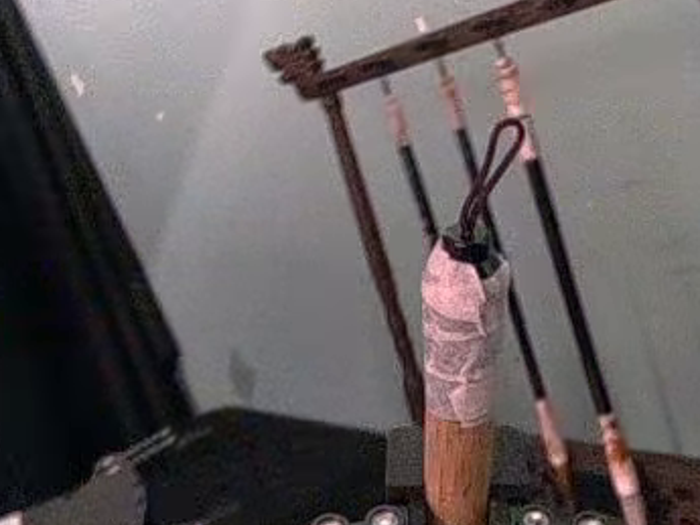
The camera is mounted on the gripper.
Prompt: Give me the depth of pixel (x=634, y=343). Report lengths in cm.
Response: 54.6

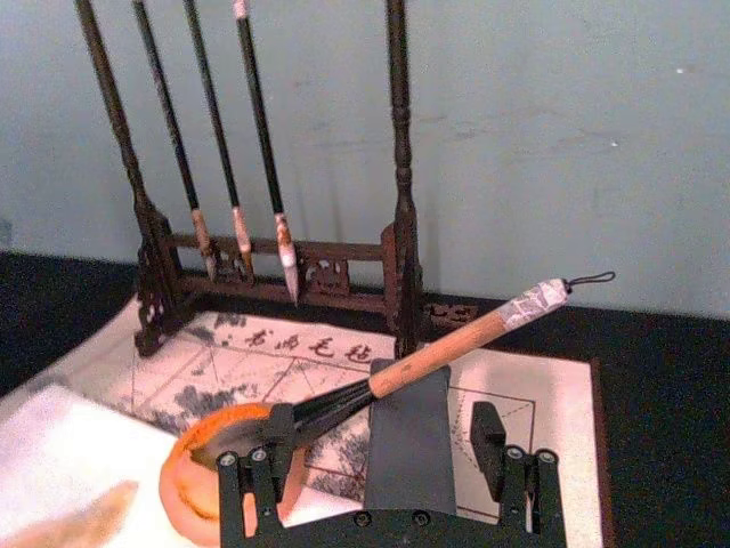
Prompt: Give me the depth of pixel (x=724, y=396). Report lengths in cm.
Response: 31.7

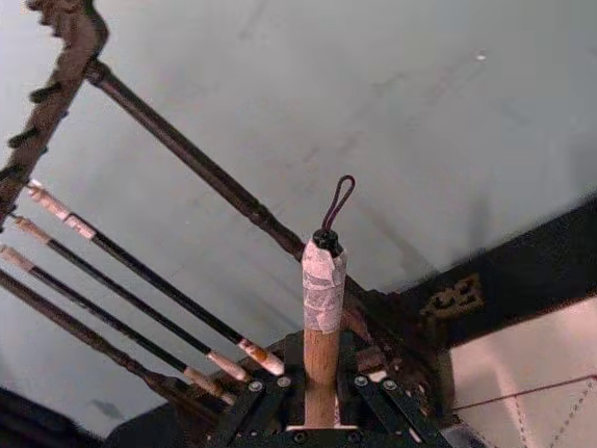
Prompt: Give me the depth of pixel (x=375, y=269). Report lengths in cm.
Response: 44.0

